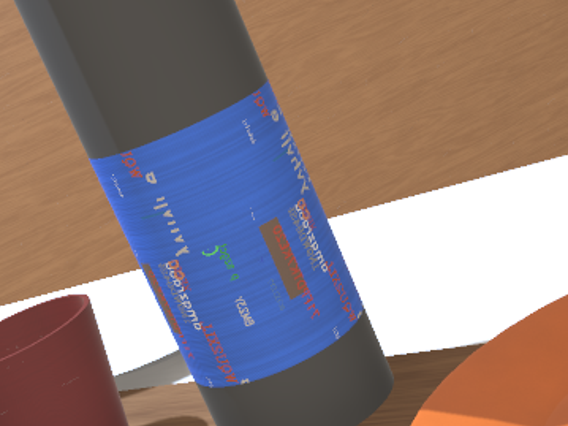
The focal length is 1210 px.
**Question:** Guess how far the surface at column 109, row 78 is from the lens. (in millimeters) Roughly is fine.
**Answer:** 504

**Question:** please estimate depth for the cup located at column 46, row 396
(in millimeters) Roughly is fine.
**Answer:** 588

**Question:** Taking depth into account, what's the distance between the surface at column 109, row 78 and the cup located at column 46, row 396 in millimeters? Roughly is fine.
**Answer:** 173

